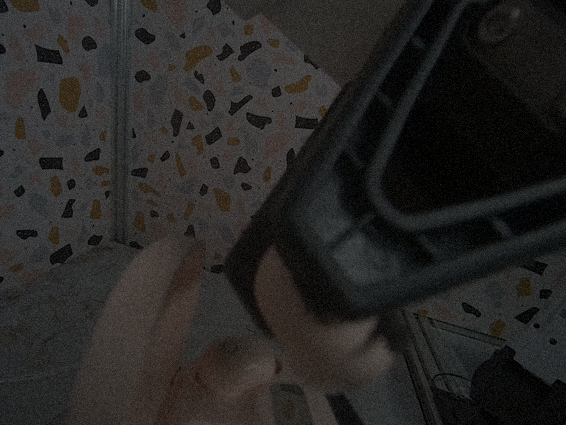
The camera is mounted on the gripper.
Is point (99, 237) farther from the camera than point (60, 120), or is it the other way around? Point (99, 237)
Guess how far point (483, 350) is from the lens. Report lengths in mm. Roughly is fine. Around 647 millimetres
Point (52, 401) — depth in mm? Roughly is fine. Around 316 millimetres
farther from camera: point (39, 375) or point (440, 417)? Point (440, 417)
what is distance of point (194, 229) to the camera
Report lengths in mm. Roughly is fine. Around 740 millimetres
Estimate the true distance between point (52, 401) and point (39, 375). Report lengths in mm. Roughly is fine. Around 47 millimetres
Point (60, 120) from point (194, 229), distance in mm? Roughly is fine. Around 369 millimetres
